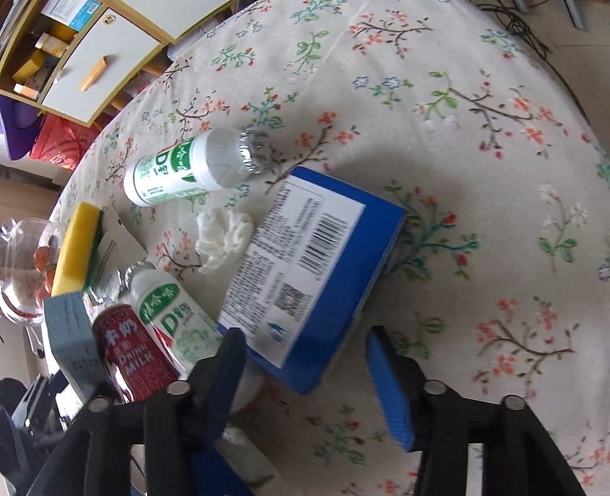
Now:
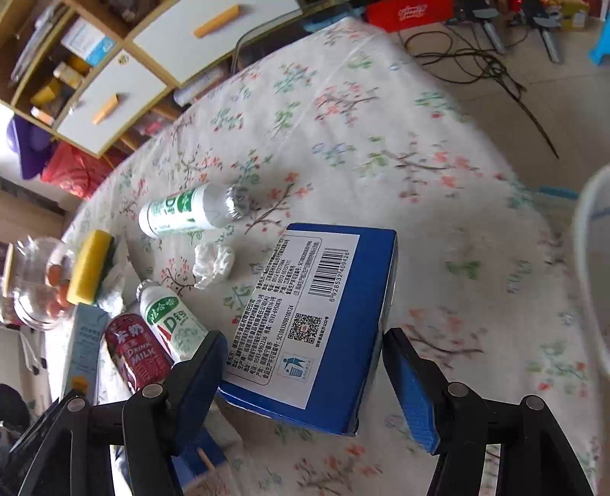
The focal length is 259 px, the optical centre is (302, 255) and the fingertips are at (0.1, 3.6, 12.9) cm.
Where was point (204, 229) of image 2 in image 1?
[209, 191]
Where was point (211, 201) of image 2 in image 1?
[218, 150]
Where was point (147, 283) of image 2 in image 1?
[138, 267]
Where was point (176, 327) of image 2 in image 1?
[178, 329]
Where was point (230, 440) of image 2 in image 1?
[264, 475]
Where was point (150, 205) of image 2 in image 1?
[137, 165]
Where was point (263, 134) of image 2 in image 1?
[282, 68]
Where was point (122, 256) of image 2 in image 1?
[113, 233]
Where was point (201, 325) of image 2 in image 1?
[211, 322]
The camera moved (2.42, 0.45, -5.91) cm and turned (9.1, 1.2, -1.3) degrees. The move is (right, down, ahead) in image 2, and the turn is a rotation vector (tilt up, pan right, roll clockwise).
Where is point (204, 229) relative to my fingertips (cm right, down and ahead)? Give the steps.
Same point in image 1: (209, 191)
Lens distortion: small
Corrected for the turn = (209, 191) rotated by (-9.1, -1.2, 1.3) degrees = (206, 231)
Disparity in x = 206 - 204 = 2 px, too small to triangulate
Depth by eye ≈ 21.8 cm
Right of the camera ≈ -8.7 cm
Down from the camera ≈ -2.3 cm
Offset = (right, down, depth) - fingertips = (-8.7, -2.3, 21.8) - (0.1, 3.6, 12.9) = (-8.8, -5.9, 8.9) cm
Between the fingers? no
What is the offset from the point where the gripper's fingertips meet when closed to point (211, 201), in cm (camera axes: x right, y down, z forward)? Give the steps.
Same point in image 1: (218, 150)
Lens distortion: too large to triangulate
Depth by eye ≈ 20.0 cm
Right of the camera ≈ -7.5 cm
Down from the camera ≈ -4.5 cm
Offset = (right, down, depth) - fingertips = (-7.5, -4.5, 20.0) - (0.1, 3.6, 12.9) = (-7.6, -8.1, 7.1) cm
Between the fingers? no
